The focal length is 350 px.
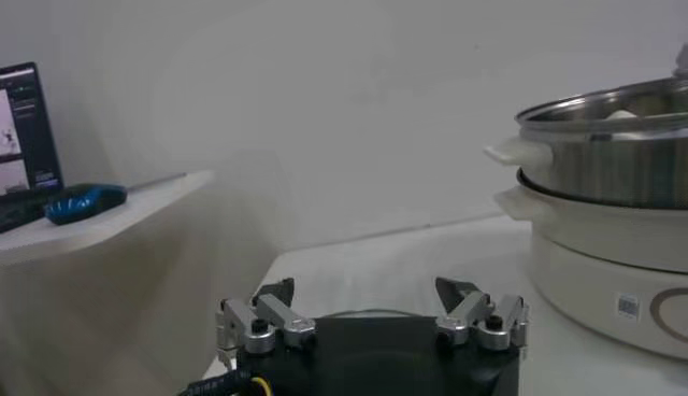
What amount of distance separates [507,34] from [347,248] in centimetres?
48.5

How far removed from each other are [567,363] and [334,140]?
0.507 m

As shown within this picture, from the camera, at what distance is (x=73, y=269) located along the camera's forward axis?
0.820 m

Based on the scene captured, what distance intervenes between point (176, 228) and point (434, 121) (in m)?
0.588

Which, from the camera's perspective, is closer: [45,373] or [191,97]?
[191,97]

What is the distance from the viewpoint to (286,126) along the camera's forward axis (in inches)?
27.18

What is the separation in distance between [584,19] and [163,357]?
3.753ft

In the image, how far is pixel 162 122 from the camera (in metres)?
0.706

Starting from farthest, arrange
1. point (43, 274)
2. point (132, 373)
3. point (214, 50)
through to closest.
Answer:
point (132, 373) > point (43, 274) > point (214, 50)

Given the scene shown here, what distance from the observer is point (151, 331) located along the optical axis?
0.854 metres

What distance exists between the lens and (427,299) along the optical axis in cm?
48.4

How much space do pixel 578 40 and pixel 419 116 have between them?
0.298 meters

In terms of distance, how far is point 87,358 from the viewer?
0.893 meters

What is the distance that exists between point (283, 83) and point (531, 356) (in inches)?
22.82

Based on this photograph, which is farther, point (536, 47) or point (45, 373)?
point (45, 373)

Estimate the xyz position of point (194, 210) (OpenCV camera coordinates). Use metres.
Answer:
(-0.329, 0.019, 0.756)

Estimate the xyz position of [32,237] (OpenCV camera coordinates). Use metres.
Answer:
(-0.341, 0.039, 0.378)

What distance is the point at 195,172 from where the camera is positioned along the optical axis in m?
0.724

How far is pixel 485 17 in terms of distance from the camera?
0.609 m

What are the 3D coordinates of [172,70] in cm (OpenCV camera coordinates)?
(-33.7, -25.1, 67.5)

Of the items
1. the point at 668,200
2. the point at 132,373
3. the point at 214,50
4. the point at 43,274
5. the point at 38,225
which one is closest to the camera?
the point at 668,200

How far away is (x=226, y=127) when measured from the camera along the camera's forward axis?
2.294 ft
